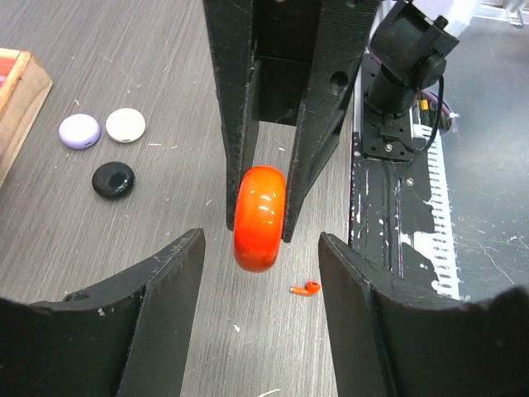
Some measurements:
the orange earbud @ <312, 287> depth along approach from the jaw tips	7.0 centimetres
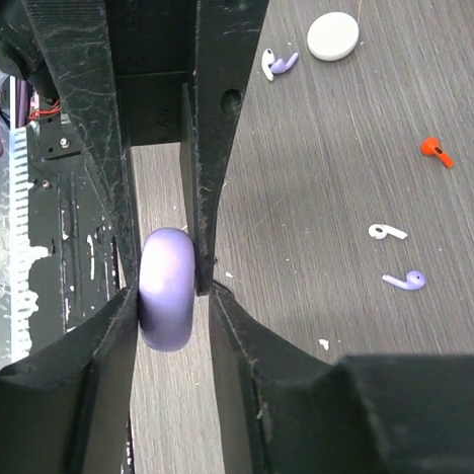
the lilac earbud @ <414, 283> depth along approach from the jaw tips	11.1 centimetres
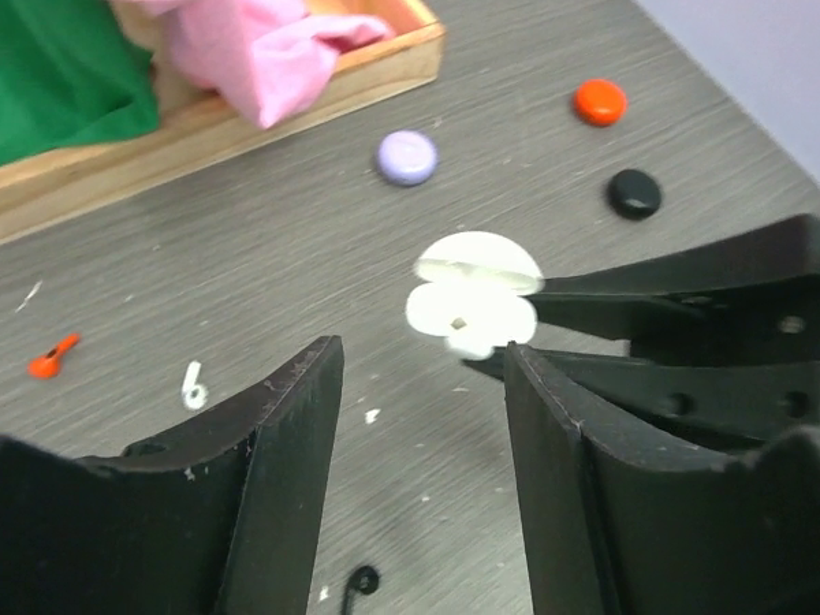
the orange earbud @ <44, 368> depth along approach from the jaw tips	8.5 centimetres
